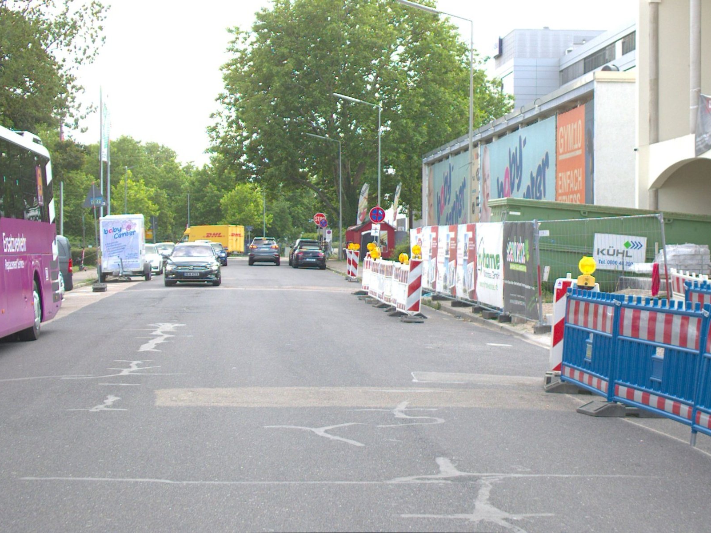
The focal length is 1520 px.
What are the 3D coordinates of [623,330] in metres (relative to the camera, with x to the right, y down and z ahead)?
(2.52, 0.60, 14.27)

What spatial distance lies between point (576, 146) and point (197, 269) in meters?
16.9

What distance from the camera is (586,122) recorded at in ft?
188

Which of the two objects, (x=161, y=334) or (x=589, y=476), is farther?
(x=161, y=334)

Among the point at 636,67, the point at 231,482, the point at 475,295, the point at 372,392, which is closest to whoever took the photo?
the point at 231,482

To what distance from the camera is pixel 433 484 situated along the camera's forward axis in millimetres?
9378

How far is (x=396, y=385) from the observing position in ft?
51.0

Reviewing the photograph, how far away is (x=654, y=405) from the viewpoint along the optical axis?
13243mm

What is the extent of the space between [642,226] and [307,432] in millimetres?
30894

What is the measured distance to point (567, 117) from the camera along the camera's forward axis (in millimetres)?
60789

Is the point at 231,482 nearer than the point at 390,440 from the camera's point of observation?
Yes

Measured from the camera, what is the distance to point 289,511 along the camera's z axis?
333 inches

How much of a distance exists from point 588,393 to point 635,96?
125 ft

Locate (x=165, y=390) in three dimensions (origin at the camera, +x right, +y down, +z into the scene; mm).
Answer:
(-1836, 1187, 14735)

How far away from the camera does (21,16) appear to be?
7804 centimetres

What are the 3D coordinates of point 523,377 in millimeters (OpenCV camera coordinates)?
(1864, 1226, 16850)

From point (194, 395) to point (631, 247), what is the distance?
28448 mm

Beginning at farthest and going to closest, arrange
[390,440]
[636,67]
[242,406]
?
[636,67], [242,406], [390,440]

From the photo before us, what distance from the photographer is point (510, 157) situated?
7411cm

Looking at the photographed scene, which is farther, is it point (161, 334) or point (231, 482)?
point (161, 334)

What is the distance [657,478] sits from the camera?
9.75 meters

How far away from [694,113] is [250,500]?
39.8 meters

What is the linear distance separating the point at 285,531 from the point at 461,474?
2269 millimetres
